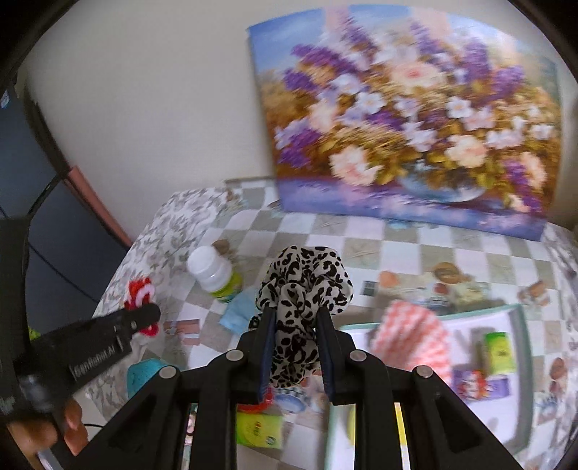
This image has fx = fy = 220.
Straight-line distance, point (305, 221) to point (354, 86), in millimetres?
approximately 269 millimetres

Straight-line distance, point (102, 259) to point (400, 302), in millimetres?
approximately 1613 millimetres

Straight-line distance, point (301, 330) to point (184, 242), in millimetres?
approximately 474 millimetres

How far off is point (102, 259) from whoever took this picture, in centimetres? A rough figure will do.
approximately 107 centimetres

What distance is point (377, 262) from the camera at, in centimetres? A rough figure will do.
approximately 34 centimetres

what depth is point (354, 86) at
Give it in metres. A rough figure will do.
approximately 0.26 metres

